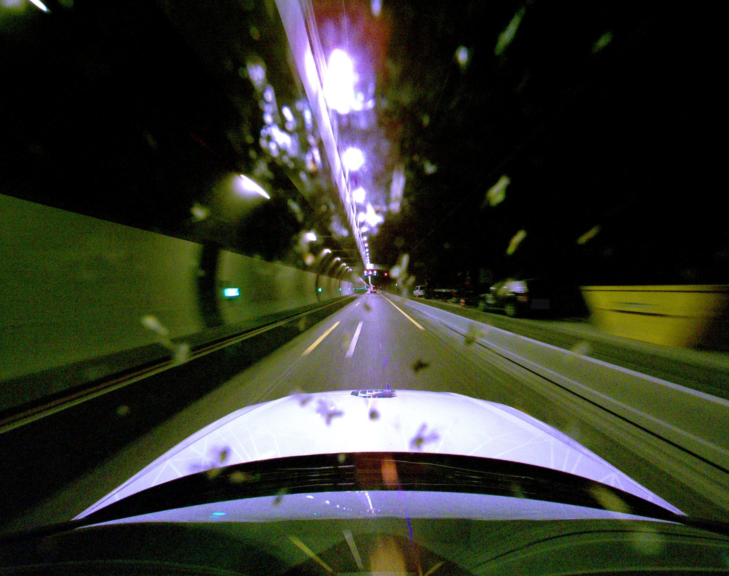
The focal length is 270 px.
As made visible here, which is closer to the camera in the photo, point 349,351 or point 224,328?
point 349,351

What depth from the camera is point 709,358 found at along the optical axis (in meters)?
5.63

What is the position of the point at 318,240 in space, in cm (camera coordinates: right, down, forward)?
(-410, -364, 2172)

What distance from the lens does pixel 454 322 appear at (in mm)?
9696

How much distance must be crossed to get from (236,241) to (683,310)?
559 inches

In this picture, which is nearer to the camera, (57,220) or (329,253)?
(57,220)

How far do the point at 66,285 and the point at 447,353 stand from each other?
813 cm

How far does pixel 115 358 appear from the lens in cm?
578

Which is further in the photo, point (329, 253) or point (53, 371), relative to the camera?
point (329, 253)

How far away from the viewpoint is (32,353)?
15.7 feet

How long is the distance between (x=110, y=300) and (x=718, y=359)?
13.3 meters

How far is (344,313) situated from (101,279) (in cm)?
1153

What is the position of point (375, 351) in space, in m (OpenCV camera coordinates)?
(0.14, 1.58, 6.77)

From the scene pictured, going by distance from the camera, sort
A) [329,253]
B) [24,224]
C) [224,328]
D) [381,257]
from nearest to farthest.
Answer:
[24,224] → [224,328] → [329,253] → [381,257]

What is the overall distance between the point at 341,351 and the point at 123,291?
18.4 ft

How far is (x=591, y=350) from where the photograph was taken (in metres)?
6.40

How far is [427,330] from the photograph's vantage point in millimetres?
9691

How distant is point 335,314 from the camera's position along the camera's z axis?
15957mm

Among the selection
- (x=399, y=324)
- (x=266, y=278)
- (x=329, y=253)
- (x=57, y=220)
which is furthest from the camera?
(x=329, y=253)

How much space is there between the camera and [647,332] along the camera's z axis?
7.25 metres

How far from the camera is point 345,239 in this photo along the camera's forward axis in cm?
2174

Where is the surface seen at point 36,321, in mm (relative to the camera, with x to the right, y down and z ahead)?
(-6063, 629, 4959)

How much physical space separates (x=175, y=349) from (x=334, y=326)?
17.7 feet
